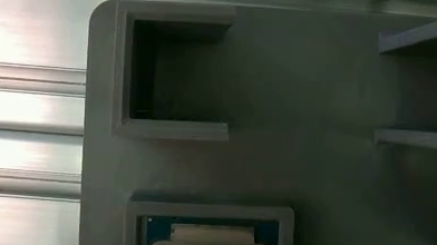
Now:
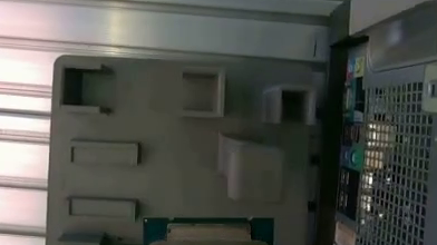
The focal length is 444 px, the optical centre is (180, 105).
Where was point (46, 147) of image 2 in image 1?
[74, 207]
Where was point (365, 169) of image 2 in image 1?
out of view
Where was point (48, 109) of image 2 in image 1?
[78, 123]
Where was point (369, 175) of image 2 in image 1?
out of view
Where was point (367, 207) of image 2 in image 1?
out of view
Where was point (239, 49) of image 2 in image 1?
out of view
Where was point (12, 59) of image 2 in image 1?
out of view
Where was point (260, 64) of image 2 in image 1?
out of view
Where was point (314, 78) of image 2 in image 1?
out of view
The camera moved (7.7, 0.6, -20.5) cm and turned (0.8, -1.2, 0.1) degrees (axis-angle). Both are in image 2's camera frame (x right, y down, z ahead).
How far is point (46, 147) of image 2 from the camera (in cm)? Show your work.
In image 1: (74, 207)
Lens distortion: small
With the camera's turn undone = (74, 207) rotated by (-0.8, 1.2, -0.1) degrees = (84, 213)
Shift in y = 213 - 147 = 66 px
Pixels from centre = 213 - 105 = 108 px
Depth = (focal length * move down - pixels from centre * move ahead) / shift = (444 * 0.6 - 108 * (-20.5)) / 66 = (266.4 - (-2214)) / 66 = 2480.4 / 66 = 37.6 cm
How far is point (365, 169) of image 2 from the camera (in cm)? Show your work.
In image 1: out of view, so can't triangulate
Depth by eye ≈ 31.3 cm
